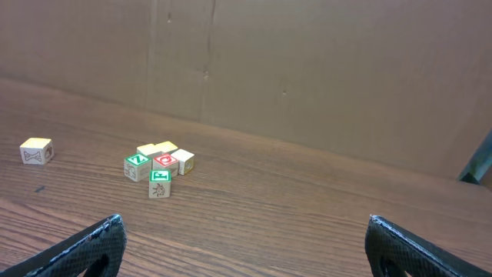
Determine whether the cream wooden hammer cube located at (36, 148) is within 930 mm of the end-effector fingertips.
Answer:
yes
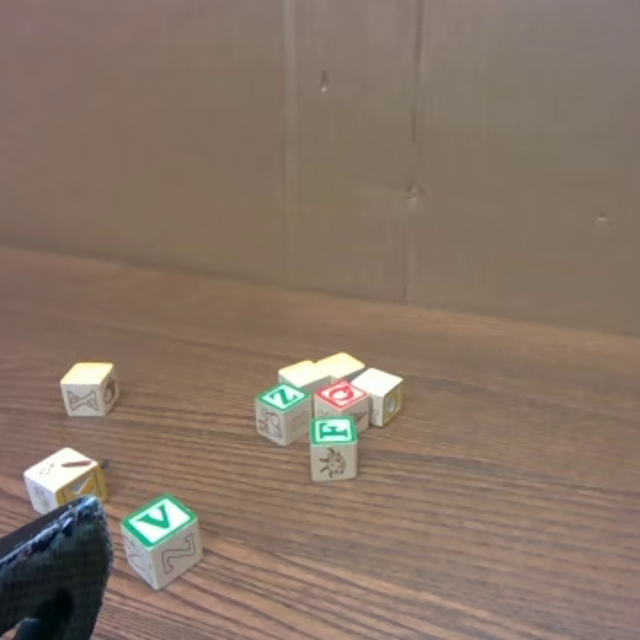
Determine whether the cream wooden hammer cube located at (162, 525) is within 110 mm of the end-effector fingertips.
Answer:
no
